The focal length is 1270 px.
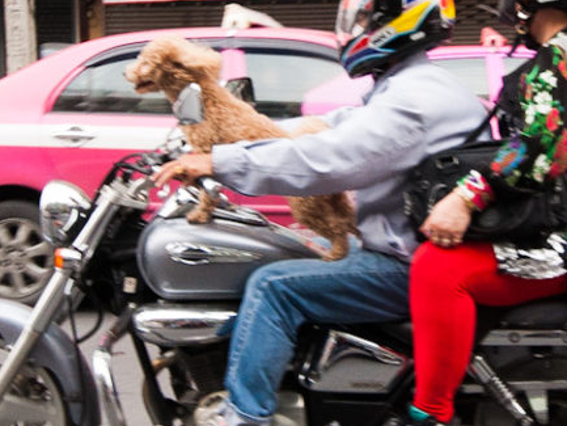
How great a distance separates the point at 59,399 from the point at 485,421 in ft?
4.07

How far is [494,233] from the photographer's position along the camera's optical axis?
11.3 feet

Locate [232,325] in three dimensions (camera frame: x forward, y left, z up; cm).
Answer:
(352, 14, -31)

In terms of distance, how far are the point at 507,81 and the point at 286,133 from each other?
76 cm

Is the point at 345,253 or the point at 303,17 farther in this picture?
the point at 303,17

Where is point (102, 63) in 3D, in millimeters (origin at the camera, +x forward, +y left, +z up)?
(7219, 1031, 853)

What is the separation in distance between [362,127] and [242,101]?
2.35ft

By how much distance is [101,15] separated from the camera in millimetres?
16803

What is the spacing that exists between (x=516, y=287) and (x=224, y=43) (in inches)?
158

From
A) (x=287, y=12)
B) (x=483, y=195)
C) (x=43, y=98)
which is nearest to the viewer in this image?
(x=483, y=195)

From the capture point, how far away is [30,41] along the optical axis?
15115mm

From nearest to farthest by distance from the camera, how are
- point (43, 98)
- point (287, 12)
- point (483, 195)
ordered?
point (483, 195), point (43, 98), point (287, 12)

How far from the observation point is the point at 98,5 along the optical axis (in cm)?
1677

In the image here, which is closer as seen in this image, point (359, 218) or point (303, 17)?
point (359, 218)

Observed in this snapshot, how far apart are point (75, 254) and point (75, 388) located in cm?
40

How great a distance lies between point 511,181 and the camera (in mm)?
3350

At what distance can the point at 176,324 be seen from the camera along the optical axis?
11.5 feet

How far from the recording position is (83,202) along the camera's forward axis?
3.60 metres

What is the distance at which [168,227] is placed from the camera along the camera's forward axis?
3532 millimetres

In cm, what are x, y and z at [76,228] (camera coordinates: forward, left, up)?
(358, 59, -4)

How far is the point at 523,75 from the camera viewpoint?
3409 millimetres

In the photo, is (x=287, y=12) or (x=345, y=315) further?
(x=287, y=12)

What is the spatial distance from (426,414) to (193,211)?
0.85 meters
